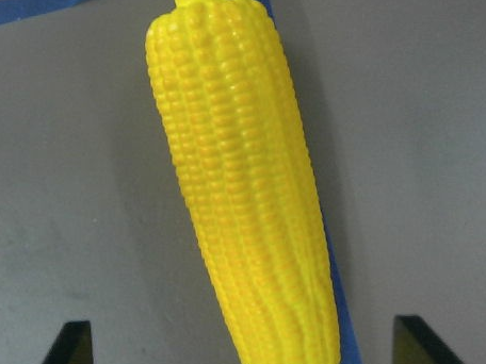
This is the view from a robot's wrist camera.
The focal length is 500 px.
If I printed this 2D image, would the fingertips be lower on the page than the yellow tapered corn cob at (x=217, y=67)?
Yes.
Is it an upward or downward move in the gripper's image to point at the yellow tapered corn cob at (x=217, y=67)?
Up, in the camera frame.
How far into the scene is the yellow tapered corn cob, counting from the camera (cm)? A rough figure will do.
It's about 17 cm away.
